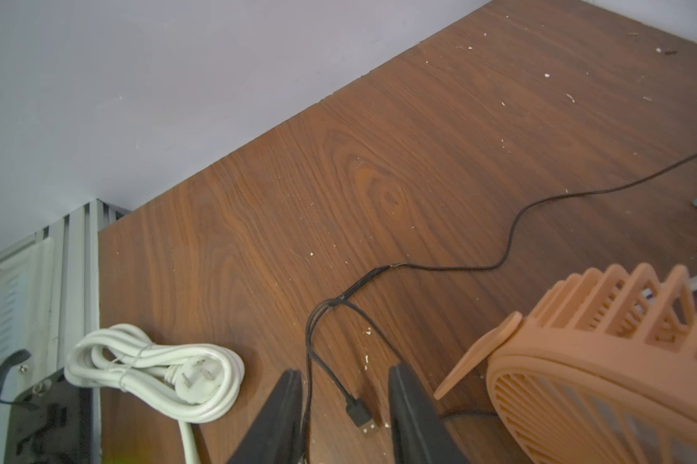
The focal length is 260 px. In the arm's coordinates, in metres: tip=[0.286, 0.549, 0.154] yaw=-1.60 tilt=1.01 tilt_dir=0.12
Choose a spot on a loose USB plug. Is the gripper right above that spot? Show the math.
Loose USB plug: at (363, 420)
Where the gripper would land: (370, 389)
Offset right in the picture ≈ -0.007 m
Offset up in the picture ≈ -0.018 m
Picture right, in the arm's axes = (cos(yaw), sin(yaw)) = (cos(-1.60), sin(-1.60)) = (-0.029, -1.000)
Picture up, in the arm's axes = (-sin(yaw), cos(yaw)) = (1.000, -0.029)
Move = offset right × picture right + offset up × picture up = -0.007 × (-0.029, -1.000) + (-0.018) × (1.000, -0.029) = (-0.018, 0.008) m
Target = tip + move = (0.286, 0.549) + (-0.018, 0.008) = (0.268, 0.557) m
Length of the move = √((-0.018)² + 0.008²) = 0.01970 m
Lined up (within 0.02 m)? 0.01970 < 0.02, so yes
